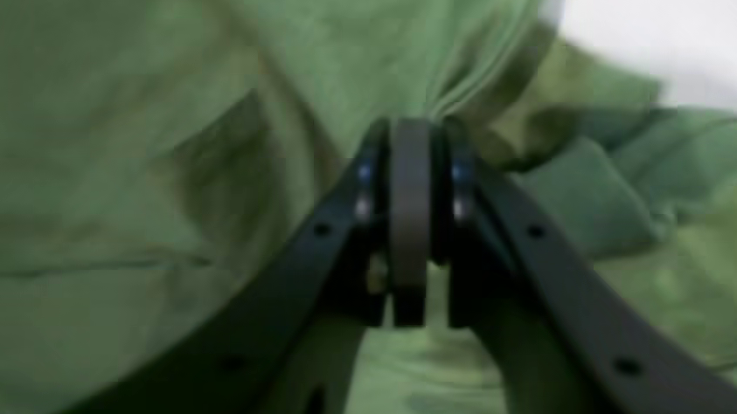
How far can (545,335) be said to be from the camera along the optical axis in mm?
63

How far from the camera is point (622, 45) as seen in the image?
0.498 ft

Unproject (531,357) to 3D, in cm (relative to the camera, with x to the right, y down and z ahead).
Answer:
(2.4, 2.2, 6.9)

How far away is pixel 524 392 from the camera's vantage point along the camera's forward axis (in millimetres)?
75

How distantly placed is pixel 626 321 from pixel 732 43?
0.442 ft

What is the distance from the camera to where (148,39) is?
0.564 feet

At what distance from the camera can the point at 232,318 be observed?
0.221 ft

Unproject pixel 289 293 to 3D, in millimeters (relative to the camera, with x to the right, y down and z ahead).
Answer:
(-11, 12, 71)

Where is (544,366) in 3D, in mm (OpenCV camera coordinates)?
(25, 22, 65)

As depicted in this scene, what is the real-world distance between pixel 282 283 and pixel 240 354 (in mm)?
14

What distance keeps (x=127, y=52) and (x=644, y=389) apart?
0.18 m

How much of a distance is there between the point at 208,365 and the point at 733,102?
175mm

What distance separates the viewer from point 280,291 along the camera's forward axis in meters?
0.07

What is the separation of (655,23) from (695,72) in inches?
0.84

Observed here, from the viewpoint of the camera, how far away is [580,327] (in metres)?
0.06

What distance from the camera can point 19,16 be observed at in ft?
0.63

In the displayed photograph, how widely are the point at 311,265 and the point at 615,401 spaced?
0.150ft

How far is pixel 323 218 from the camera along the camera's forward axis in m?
0.09
